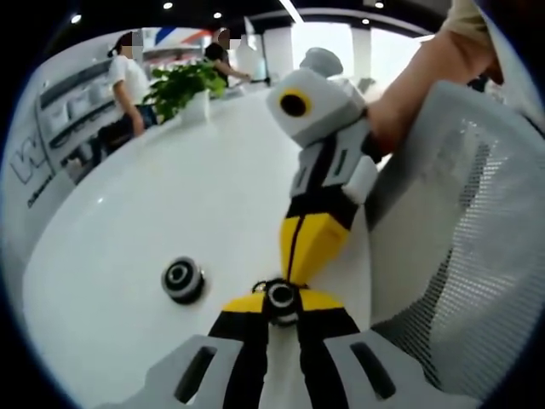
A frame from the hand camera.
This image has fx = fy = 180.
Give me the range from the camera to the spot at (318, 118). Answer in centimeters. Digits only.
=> 13.4
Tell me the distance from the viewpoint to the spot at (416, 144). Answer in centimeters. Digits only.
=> 14.8
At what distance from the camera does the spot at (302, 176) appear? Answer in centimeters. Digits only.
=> 15.7
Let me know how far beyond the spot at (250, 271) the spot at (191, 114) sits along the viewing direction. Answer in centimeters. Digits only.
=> 46.7
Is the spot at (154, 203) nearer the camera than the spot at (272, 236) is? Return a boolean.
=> false
